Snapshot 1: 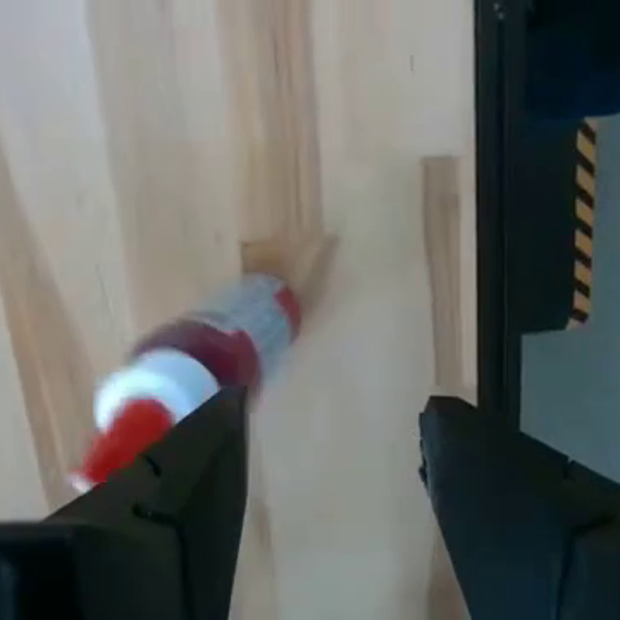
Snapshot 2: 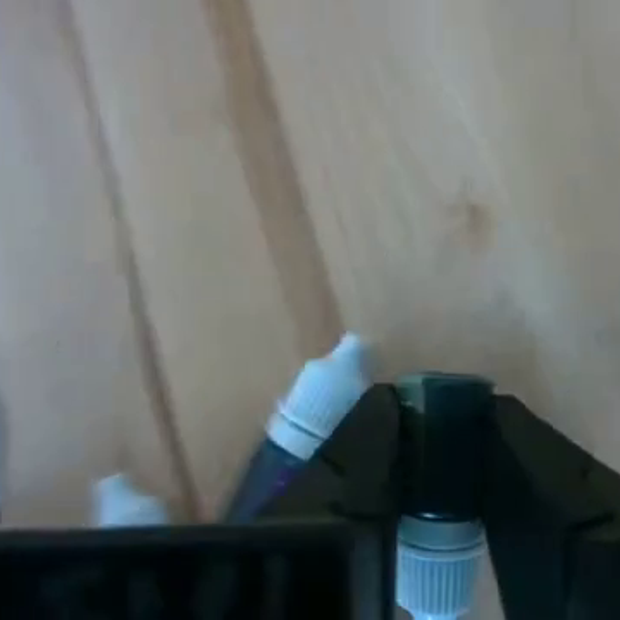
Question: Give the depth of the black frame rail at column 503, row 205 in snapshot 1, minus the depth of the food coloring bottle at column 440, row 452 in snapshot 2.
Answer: 14.0 cm

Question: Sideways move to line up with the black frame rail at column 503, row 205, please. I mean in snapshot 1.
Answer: 7.9 cm right

